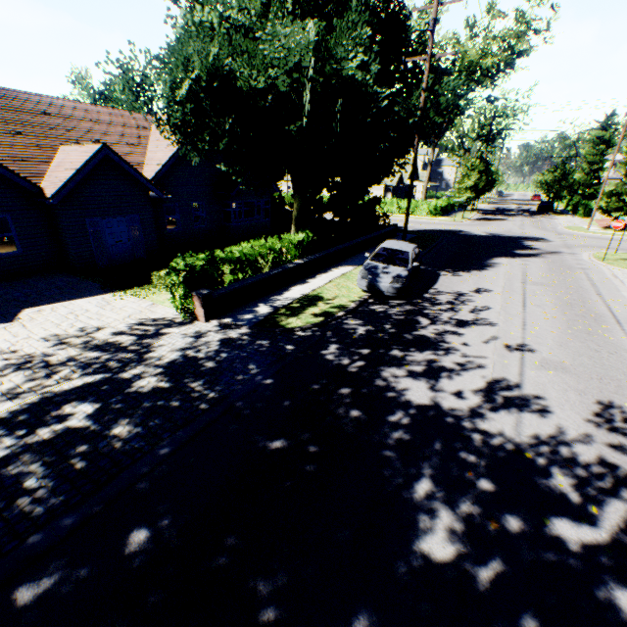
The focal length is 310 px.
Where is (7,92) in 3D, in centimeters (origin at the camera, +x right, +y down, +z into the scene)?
(-1492, -1076, 1527)

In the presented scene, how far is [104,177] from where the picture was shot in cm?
1438

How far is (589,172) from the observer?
53.1 m

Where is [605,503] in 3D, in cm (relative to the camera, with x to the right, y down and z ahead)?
(426, 276, 457)

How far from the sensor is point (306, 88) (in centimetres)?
1121

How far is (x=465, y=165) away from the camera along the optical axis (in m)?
34.2

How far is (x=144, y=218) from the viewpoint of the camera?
16391 mm

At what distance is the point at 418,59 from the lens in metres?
13.8

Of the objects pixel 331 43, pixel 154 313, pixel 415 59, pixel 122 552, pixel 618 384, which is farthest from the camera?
pixel 415 59

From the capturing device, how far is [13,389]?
6605 millimetres

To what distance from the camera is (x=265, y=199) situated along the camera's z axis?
2400cm

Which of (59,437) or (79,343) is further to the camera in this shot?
(79,343)

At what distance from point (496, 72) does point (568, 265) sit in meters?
33.1

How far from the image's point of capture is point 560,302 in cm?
1213

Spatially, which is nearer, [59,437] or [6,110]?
[59,437]

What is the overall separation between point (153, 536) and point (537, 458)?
5.94 metres

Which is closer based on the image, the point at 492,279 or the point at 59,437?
the point at 59,437

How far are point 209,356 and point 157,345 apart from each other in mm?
1673

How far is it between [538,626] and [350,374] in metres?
4.71

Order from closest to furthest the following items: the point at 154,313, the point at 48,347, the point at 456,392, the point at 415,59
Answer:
the point at 456,392
the point at 48,347
the point at 154,313
the point at 415,59

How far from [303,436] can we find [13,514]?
13.4ft

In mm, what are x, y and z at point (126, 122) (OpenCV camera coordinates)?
(-11534, -11776, 19375)

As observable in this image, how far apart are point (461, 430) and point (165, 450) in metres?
5.26
